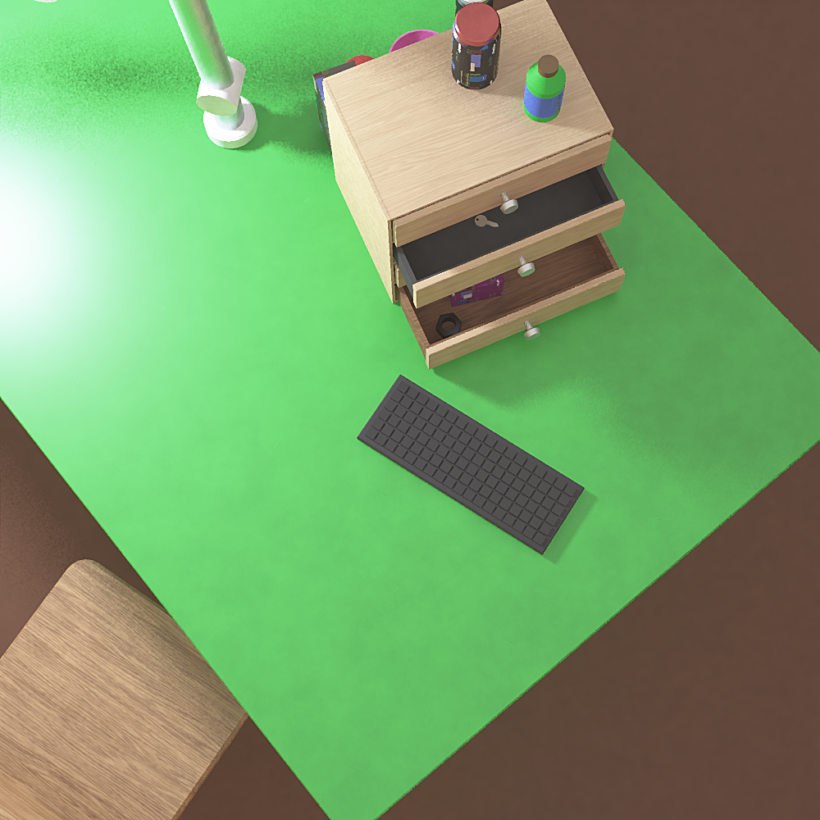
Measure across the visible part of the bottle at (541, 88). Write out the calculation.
True size ≈ 5.4 cm
Opposite edges: (526, 86), (563, 91)
Size in the image = sqrt((563 - 526)^2 + (91 - 86)^2) = 37 px
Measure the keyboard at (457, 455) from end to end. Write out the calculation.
True size ≈ 35.5 cm
Opposite edges: (378, 405), (562, 521)
Size in the image = sqrt((562 - 378)^2 + (521 - 405)^2) = 218 px
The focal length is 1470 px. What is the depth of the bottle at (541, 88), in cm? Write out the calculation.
Distance = focal length * true size / size in the image = 1470 * 5.4 / 37 = 214.5 cm
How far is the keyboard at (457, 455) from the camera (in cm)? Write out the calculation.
Distance = focal length * true size / size in the image = 1470 * 35.5 / 218 = 239.4 cm
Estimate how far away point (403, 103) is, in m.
2.219
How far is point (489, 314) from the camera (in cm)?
248.0
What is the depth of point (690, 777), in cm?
308.5
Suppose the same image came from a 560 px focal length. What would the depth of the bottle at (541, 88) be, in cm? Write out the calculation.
Distance = focal length * true size / size in the image = 560 * 5.4 / 37 = 81.7 cm
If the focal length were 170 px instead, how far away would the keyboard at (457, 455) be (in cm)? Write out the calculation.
Distance = focal length * true size / size in the image = 170 * 35.5 / 218 = 27.7 cm
